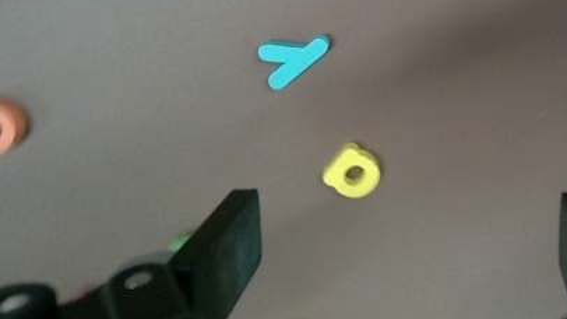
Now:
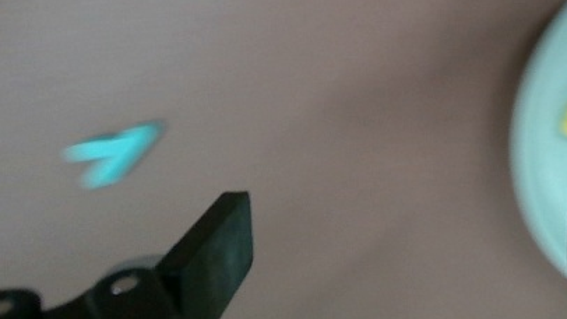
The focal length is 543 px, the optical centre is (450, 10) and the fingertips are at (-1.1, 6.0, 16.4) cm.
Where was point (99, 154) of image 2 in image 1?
[280, 58]
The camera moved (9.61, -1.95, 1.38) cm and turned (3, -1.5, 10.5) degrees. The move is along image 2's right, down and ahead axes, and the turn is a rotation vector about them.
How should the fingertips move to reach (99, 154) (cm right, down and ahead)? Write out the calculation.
Same point in image 1: (280, 58)
Lens distortion: small
Without the rotation = (280, 58) rotated by (-3, 1.5, -10.5) degrees = (308, 115)
Parallax in x = 308 - 99 = 209 px
Pixels from centre = 308 - 450 = -142 px
Depth = (focal length * move right - pixels from centre * move ahead) / parallax = (543 * 9.61 - (-142) * 1.38) / 209 = (5218.23 - (-195.96)) / 209 = 5414.19 / 209 = 25.9 cm
Right of the camera: about -17.0 cm
Down from the camera: about 7.0 cm
From the fingertips = (right, down, depth) - fingertips = (-17.0, 7.0, 25.9) - (-1.1, 6.0, 16.4) = (-15.9, 1.0, 9.5) cm
Between the fingers? no
